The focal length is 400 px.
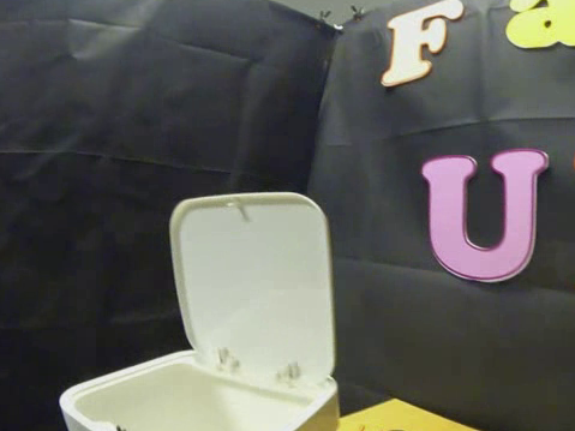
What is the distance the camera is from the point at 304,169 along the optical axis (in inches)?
50.35

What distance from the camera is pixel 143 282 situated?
41.73 inches

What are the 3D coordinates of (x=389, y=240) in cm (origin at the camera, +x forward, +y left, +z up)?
(96.5, -25.3, -6.6)

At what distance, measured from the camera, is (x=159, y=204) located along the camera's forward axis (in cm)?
109.4

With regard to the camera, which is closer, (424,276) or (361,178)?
(424,276)

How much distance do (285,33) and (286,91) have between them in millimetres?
265

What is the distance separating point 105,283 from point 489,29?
1.266m

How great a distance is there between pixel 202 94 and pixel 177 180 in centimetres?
30.4

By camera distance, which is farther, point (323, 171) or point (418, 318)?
point (323, 171)

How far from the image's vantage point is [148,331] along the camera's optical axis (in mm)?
1050

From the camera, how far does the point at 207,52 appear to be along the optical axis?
114.3cm

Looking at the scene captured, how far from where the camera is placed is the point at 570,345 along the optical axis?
1.766ft

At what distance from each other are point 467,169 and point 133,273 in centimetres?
90.1

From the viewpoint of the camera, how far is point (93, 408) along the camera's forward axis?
11.10 inches

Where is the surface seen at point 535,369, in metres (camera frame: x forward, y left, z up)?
(0.584, -0.466, -0.308)

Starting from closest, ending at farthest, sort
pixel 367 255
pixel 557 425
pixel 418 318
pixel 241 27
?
pixel 557 425, pixel 418 318, pixel 367 255, pixel 241 27

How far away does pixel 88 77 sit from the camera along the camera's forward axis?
1075mm

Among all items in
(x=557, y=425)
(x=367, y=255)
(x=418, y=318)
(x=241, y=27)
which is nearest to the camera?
(x=557, y=425)

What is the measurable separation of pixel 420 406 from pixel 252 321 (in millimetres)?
697

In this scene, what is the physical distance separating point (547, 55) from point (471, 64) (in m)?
0.200

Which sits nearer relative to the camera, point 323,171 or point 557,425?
point 557,425

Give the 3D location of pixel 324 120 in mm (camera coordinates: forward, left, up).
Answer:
(1263, -107, 355)

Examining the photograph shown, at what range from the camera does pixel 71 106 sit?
1.054 m
